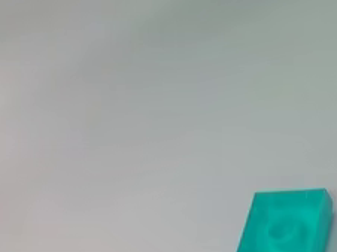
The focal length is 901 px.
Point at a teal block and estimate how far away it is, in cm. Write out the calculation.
Position in the image: (288, 230)
Edges: (242, 231), (330, 231)
Span in pixels = 330 − 242 = 88 px
Physical span ≈ 3.4 cm
Distance from the camera = focal length × physical span ÷ span in pixels = 901 × 3.4 ÷ 88 = 34.8 cm
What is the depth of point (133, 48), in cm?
48.7
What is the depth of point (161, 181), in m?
0.40
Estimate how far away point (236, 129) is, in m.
0.41
